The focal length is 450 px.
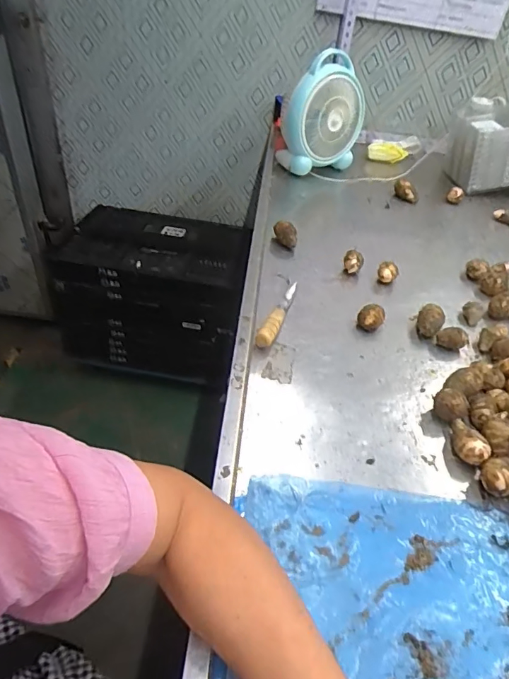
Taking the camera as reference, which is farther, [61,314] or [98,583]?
[61,314]

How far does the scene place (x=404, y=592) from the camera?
1.368ft

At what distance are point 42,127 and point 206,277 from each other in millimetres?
764

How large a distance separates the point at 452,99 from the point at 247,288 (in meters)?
1.035

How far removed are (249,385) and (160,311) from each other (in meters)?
0.853

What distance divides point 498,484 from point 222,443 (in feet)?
0.982

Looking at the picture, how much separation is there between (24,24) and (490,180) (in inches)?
52.82

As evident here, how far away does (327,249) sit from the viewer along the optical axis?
909mm

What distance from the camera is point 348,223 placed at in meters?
1.009

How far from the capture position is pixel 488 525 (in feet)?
1.558

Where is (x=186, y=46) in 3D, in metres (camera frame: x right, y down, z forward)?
(-0.192, -0.835, 1.289)

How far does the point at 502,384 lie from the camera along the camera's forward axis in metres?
0.610

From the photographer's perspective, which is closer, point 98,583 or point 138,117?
point 98,583

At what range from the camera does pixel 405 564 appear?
0.438 metres

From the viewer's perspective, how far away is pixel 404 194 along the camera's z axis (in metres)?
1.073

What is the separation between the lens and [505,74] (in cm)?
124.3

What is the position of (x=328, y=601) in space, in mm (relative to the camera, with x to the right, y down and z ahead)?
(66, 235, 405)

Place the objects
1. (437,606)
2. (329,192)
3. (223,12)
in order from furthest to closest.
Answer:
(223,12), (329,192), (437,606)

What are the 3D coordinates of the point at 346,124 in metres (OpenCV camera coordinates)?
(0.215, -0.504, 1.063)

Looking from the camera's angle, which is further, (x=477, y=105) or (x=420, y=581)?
(x=477, y=105)

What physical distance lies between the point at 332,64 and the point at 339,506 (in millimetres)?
962

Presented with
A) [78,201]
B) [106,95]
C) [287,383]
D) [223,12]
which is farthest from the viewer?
[78,201]
